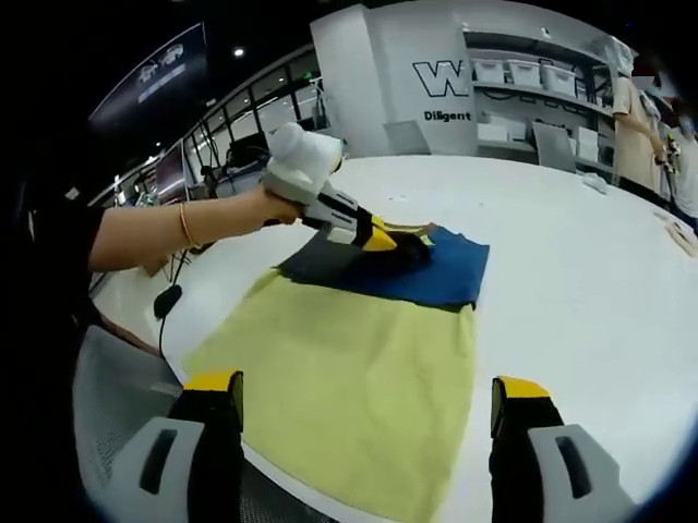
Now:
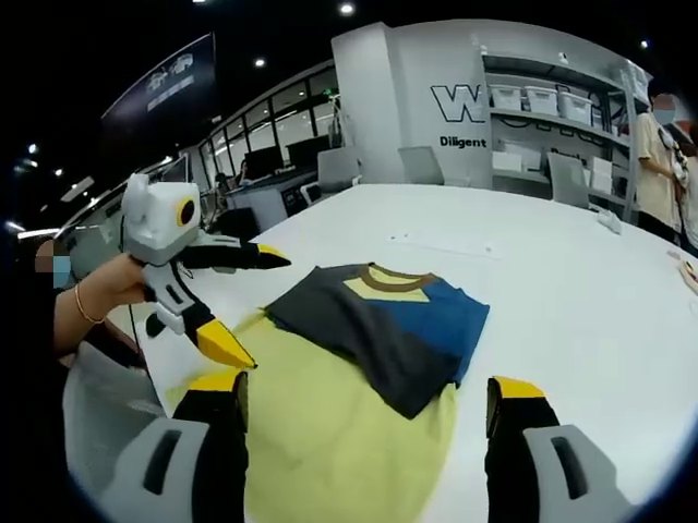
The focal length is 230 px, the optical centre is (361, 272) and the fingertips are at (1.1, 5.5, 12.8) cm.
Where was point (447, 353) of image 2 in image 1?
[458, 284]
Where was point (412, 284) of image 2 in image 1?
[416, 233]
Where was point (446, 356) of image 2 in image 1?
[457, 287]
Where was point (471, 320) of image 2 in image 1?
[474, 258]
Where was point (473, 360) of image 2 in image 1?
[482, 289]
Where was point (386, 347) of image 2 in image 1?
[402, 282]
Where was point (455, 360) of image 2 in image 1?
[466, 288]
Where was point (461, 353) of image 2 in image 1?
[471, 282]
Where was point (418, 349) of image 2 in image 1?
[431, 281]
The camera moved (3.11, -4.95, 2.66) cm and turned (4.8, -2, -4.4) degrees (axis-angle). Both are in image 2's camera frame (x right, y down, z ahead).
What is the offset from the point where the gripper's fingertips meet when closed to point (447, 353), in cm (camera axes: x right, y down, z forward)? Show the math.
Match in image 1: (458, 284)
Lens distortion: too large to triangulate
Depth ≈ 24.9 cm
Right of the camera ≈ 10.2 cm
Down from the camera ≈ 9.7 cm
Offset = (right, down, depth) - fingertips = (10.2, 9.7, 24.9) - (1.1, 5.5, 12.8) = (9.1, 4.2, 12.1) cm
Would the fingertips close on that exact spot? no
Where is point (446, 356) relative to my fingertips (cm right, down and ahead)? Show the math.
Match in image 1: (457, 287)
Lens distortion: too large to triangulate
Depth ≈ 24.5 cm
Right of the camera ≈ 10.0 cm
Down from the camera ≈ 9.9 cm
Offset = (right, down, depth) - fingertips = (10.0, 9.9, 24.5) - (1.1, 5.5, 12.8) = (8.9, 4.4, 11.7) cm
Would the fingertips close on that exact spot? no
